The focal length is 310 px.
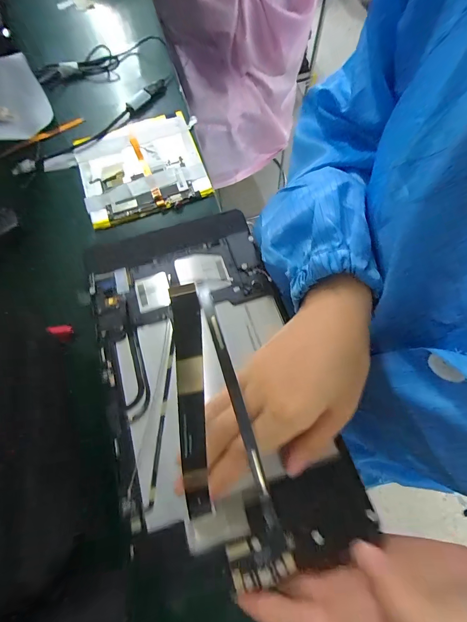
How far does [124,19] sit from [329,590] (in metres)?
0.784

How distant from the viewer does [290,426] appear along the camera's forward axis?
0.570ft

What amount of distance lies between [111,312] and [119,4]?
0.555 metres

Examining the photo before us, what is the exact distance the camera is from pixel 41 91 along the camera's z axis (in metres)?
0.364

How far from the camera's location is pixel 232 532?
0.186 meters

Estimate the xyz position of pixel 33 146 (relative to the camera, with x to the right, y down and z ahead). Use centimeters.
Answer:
(-22.9, -18.9, 35.3)

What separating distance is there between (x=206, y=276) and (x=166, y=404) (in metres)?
0.109

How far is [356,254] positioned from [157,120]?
0.963 feet

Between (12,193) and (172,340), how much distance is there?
24.5cm

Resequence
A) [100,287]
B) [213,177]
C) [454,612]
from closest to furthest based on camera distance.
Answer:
1. [454,612]
2. [100,287]
3. [213,177]

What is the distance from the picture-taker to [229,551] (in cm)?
18.0

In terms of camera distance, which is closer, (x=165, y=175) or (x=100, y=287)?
(x=100, y=287)

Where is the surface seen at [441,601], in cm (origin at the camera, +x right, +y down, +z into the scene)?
(9.7, 13.6, 14.4)

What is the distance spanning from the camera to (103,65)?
1.289 ft

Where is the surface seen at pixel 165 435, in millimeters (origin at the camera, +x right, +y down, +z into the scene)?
(-47, 86, 211)

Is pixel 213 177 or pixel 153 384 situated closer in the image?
pixel 153 384

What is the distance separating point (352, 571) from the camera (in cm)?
17.6

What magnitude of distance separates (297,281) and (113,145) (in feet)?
0.917

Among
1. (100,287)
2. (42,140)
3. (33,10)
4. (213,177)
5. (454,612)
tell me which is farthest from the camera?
(213,177)

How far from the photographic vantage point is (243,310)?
0.838 ft

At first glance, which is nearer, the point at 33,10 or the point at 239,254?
the point at 239,254

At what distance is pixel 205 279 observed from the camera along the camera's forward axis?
0.860 ft

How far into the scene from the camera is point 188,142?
0.349 m
